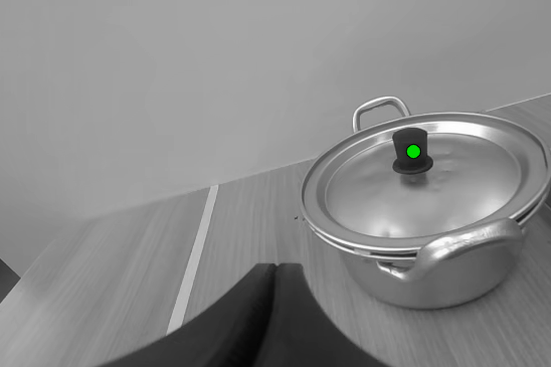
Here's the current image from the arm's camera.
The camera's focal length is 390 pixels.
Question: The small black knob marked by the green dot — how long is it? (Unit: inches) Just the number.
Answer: 1.3

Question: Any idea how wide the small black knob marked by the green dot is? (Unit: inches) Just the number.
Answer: 0.8

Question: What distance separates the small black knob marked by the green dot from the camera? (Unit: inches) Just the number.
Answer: 10.2

